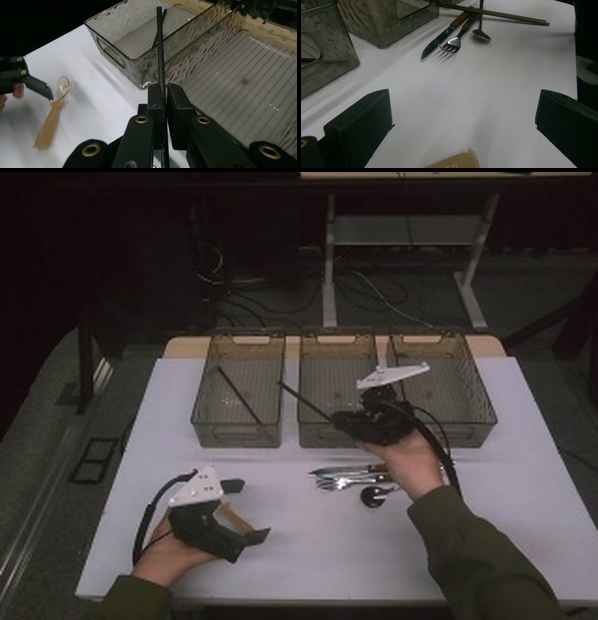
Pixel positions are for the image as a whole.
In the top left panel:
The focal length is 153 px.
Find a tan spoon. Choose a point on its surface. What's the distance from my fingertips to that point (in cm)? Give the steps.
Where the fingertips would meet: at (160, 95), depth: about 11.2 cm
Tan spoon: at (52, 115), depth: about 24.9 cm
Forward = object depth - fingertip depth = 24.9 - 11.2 = 13.7 cm
Right of the fingertips: about -16.6 cm
Down from the fingertips: about 4.3 cm
Total distance = sqrt(forward^2 + right^2 + down^2) = sqrt(13.7^2 + (-16.6)^2 + 4.3^2) = 21.9 cm
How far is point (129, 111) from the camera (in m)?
0.25
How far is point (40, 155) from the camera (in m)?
0.23
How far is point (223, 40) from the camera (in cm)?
28.7
